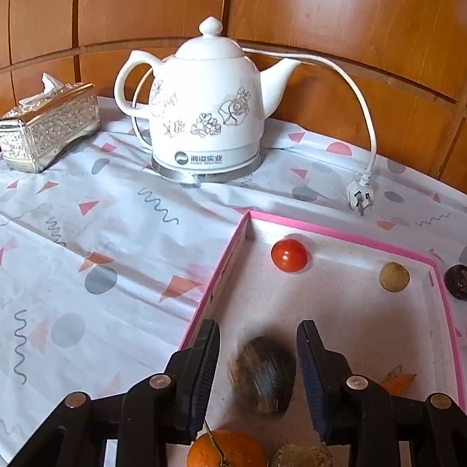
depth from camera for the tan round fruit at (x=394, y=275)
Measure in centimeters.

22.5cm from the camera.

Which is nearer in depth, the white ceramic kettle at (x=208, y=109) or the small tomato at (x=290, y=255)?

The small tomato sits closer.

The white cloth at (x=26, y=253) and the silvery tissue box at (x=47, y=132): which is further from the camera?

The silvery tissue box is deeper.

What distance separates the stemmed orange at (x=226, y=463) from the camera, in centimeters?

About 10.4cm from the camera.

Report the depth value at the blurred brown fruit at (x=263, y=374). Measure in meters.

It's 0.165m away.

